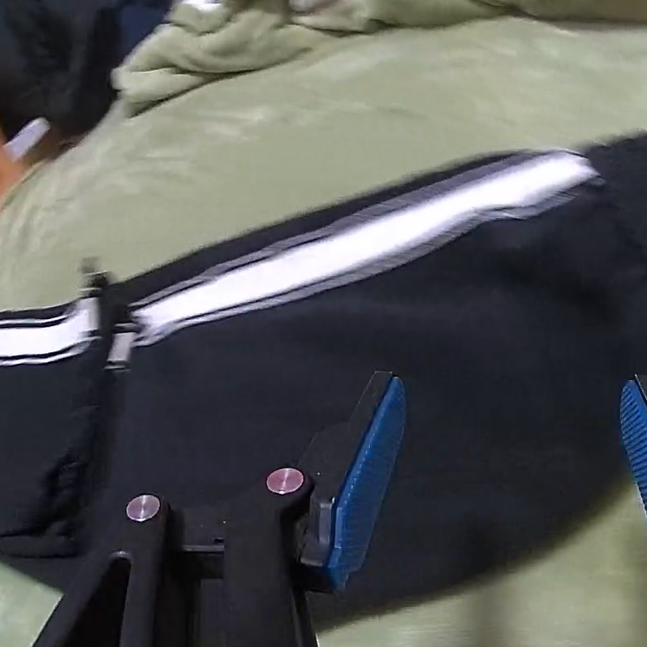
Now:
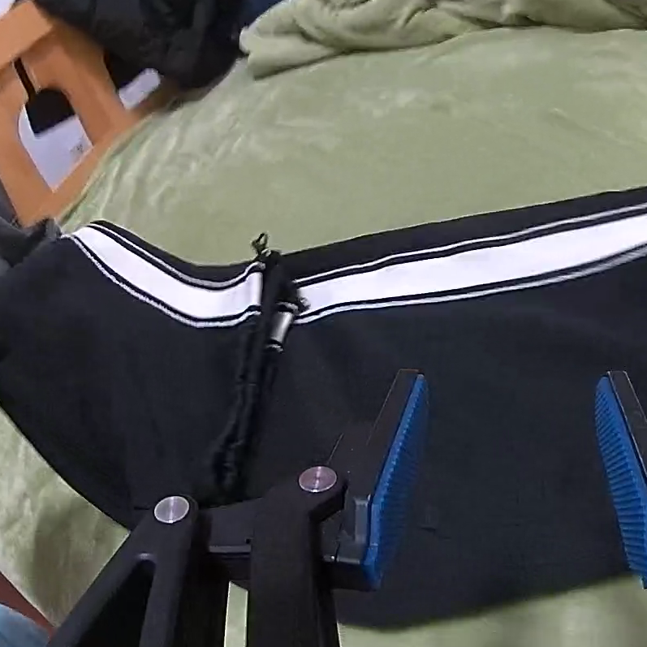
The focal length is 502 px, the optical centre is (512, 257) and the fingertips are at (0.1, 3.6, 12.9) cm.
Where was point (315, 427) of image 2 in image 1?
[157, 444]
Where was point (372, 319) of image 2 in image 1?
[207, 332]
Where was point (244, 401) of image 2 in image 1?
[86, 424]
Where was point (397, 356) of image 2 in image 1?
[231, 365]
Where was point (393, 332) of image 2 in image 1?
[220, 343]
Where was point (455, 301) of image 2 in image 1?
[282, 304]
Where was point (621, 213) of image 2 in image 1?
[435, 188]
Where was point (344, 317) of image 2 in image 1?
[183, 333]
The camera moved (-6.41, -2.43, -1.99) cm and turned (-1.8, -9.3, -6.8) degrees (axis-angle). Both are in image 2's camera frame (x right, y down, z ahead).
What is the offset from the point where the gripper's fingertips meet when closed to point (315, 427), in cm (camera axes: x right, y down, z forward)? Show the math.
In image 1: (157, 444)
Lens distortion: too large to triangulate
Depth ≈ 28.5 cm
Right of the camera ≈ -12.4 cm
Down from the camera ≈ 10.7 cm
Offset = (right, down, depth) - fingertips = (-12.4, 10.7, 28.5) - (0.1, 3.6, 12.9) = (-12.5, 7.1, 15.6) cm
Would the fingertips close on that exact spot? no
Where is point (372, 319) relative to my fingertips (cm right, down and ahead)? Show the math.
In image 1: (207, 332)
Lens distortion: too large to triangulate
Depth ≈ 33.3 cm
Right of the camera ≈ -9.6 cm
Down from the camera ≈ 4.2 cm
Offset = (right, down, depth) - fingertips = (-9.6, 4.2, 33.3) - (0.1, 3.6, 12.9) = (-9.7, 0.6, 20.4) cm
Would the fingertips close on that exact spot? no
